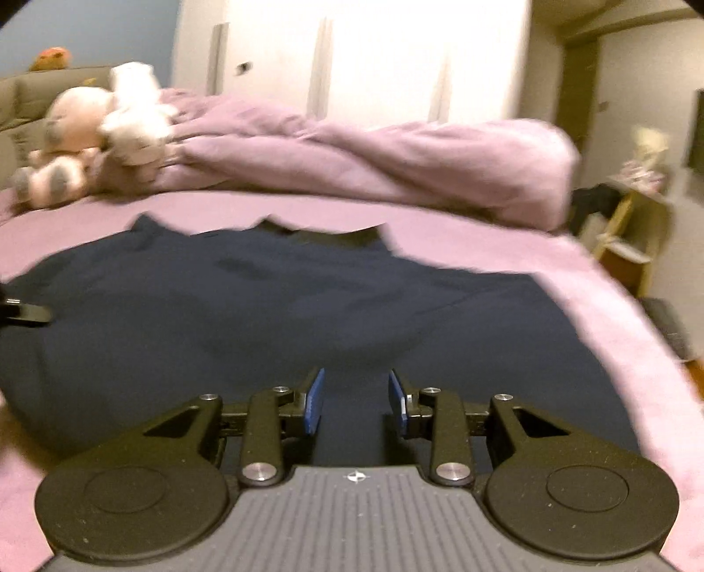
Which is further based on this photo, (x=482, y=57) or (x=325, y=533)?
(x=482, y=57)

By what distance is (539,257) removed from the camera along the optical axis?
1.775 feet

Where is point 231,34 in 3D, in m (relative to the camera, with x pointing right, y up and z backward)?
(-0.889, 1.888, -1.639)

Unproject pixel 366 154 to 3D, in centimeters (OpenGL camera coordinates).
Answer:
(2.5, 32.2, -68.1)

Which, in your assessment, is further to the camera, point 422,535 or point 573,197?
point 573,197

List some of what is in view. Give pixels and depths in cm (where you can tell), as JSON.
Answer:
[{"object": "bed", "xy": [572, 281], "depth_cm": 46.7}, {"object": "garment", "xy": [264, 308]}]

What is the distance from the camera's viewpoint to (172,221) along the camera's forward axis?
54.8 cm

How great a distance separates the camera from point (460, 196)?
2.186 feet

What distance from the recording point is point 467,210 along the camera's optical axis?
0.699 meters

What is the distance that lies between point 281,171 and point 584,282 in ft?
2.155

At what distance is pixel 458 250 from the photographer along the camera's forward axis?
1.702 ft

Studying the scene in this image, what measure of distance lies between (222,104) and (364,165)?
513 millimetres

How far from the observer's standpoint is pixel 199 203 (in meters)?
0.644

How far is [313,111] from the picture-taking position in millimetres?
1943

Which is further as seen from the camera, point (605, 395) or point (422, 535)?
point (605, 395)

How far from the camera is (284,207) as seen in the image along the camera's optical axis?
633 mm

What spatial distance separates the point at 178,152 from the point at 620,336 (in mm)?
1012

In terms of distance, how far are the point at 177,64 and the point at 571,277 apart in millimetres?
2806
